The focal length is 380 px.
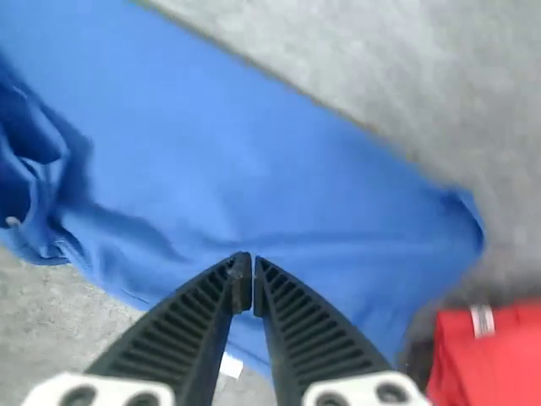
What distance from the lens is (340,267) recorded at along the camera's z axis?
222mm

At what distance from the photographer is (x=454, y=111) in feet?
0.660

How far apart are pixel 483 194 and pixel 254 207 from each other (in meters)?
0.127

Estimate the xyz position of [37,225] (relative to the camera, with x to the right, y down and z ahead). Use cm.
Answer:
(-13.1, 1.2, 20.8)

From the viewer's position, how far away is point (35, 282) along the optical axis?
0.727 ft

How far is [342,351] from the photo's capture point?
0.281ft

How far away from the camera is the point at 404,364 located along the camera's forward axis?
239 mm

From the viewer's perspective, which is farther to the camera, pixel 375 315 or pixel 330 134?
pixel 375 315

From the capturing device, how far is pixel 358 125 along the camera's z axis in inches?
7.95

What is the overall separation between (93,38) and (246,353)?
19.3cm

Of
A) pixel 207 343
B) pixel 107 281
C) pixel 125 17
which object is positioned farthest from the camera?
pixel 107 281

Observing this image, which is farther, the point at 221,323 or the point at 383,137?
the point at 383,137

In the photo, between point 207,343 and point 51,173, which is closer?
point 207,343

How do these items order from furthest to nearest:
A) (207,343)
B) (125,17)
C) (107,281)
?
(107,281)
(125,17)
(207,343)

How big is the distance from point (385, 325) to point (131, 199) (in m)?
0.165

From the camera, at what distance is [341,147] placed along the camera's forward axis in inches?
8.05

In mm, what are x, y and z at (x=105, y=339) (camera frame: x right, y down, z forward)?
(-104, 82, 230)

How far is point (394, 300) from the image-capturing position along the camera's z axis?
0.228m

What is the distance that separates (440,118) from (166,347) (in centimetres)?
17.8

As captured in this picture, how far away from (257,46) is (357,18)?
5.1 cm

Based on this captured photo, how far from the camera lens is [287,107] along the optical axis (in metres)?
0.199

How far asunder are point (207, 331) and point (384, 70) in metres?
0.160

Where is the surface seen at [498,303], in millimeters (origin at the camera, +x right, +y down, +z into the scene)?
(132, 60, 229)
